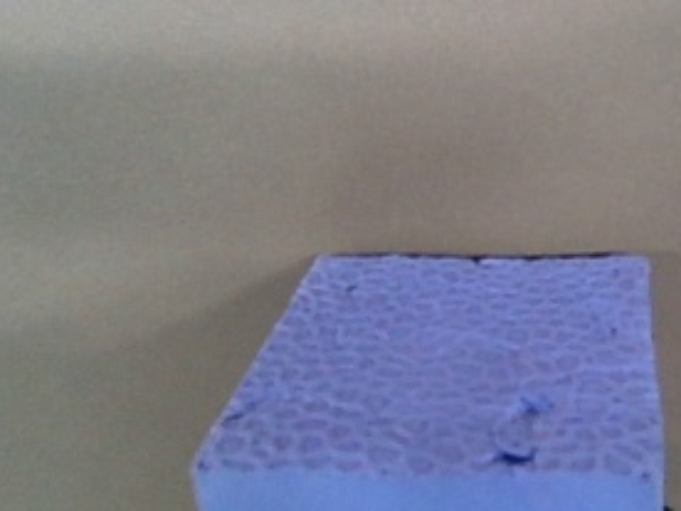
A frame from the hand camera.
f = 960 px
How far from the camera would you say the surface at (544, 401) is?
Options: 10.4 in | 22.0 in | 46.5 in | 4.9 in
4.9 in
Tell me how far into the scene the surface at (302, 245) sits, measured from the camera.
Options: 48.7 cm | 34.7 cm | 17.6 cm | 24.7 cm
17.6 cm
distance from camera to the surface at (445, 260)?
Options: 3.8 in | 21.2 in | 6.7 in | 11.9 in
6.7 in
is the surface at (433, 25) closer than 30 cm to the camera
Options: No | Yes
Yes
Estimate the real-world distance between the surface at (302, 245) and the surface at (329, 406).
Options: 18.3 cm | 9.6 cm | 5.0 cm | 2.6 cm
5.0 cm
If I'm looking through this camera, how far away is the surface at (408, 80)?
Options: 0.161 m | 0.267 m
0.161 m
